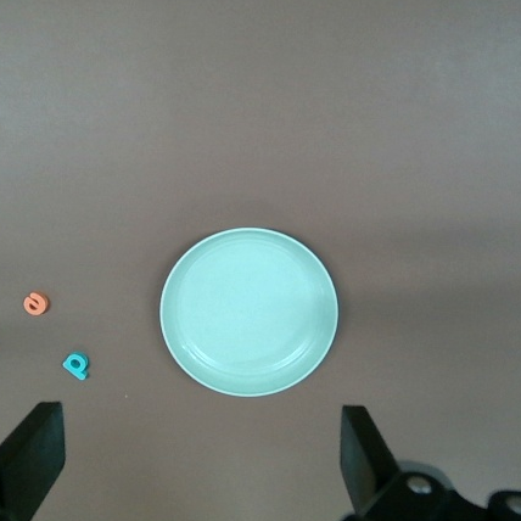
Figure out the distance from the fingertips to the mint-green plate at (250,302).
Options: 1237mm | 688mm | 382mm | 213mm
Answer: 382mm
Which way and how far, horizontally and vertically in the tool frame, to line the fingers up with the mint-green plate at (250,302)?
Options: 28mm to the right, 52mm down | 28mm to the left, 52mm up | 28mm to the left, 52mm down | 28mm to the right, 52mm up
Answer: 28mm to the right, 52mm down
